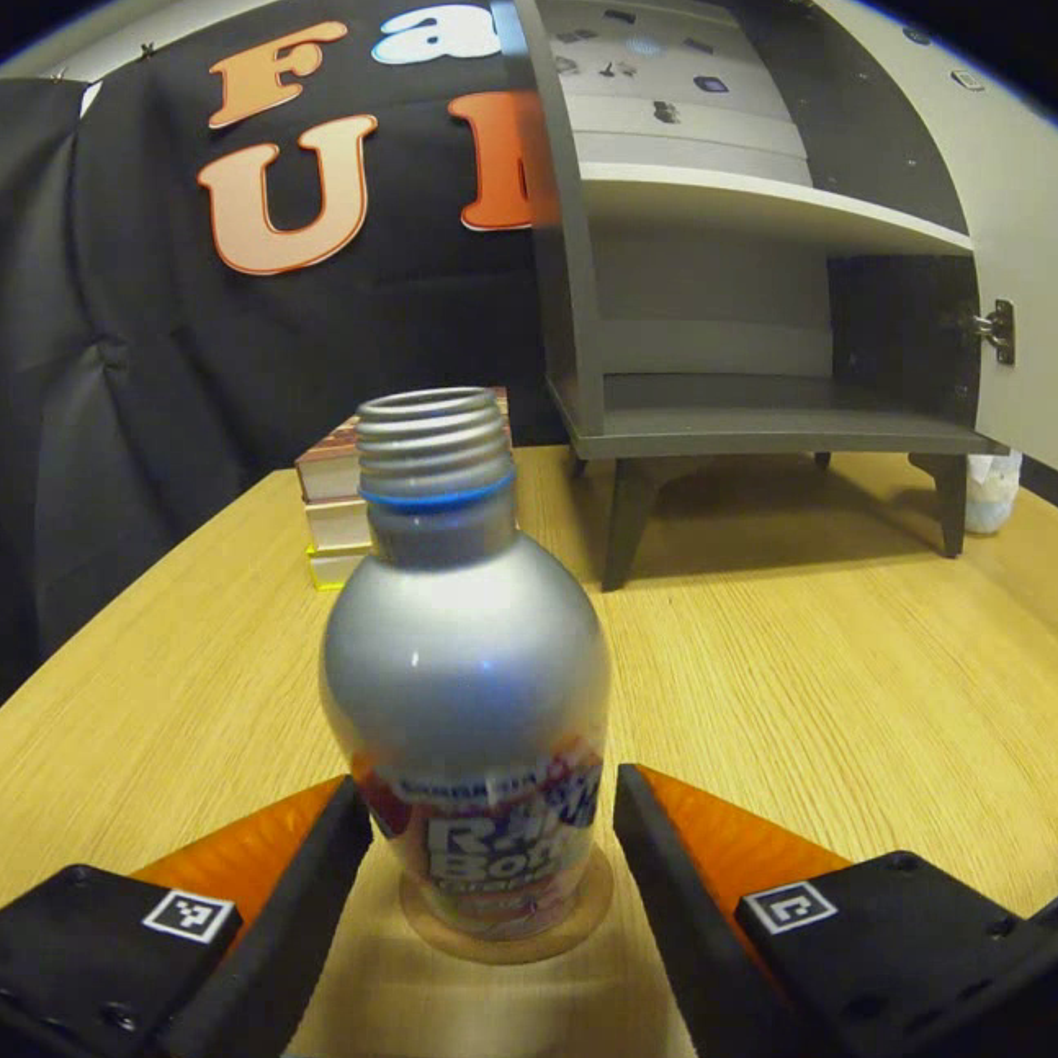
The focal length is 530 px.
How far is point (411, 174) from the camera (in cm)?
62.6
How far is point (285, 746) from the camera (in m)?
0.291
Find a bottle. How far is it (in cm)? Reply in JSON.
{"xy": [465, 651], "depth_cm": 8.9}
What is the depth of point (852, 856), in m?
0.166
